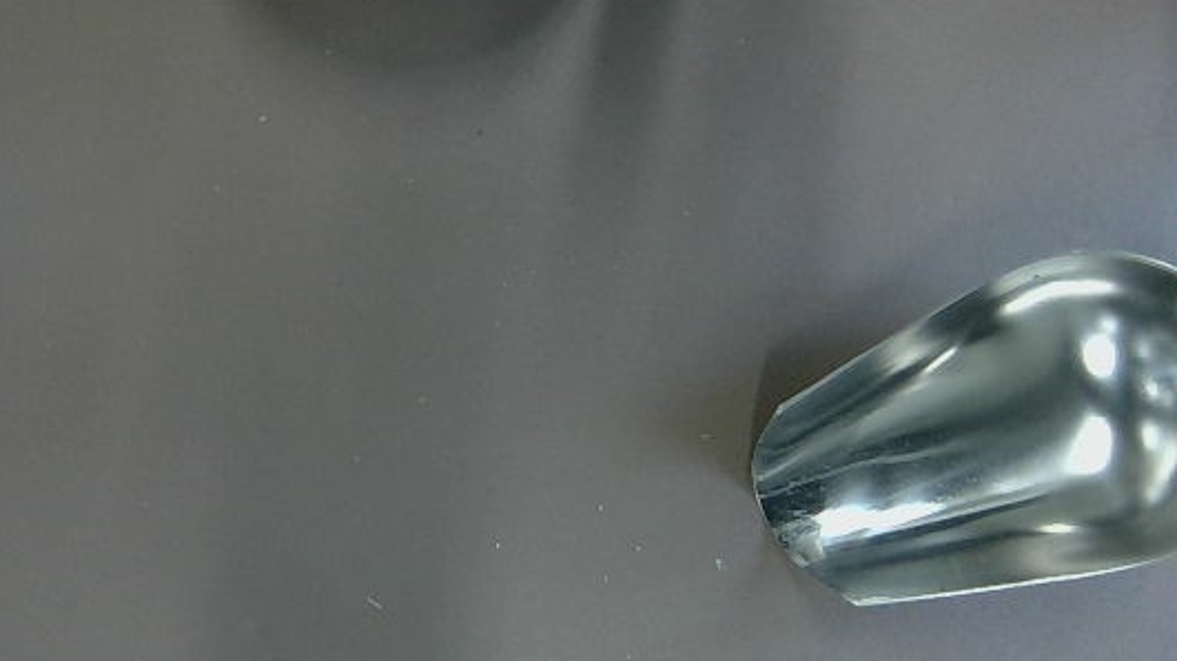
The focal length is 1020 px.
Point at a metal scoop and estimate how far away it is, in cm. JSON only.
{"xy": [978, 433], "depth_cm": 33.1}
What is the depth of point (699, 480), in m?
0.35
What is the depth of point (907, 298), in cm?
35.6
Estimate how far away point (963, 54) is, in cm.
36.1
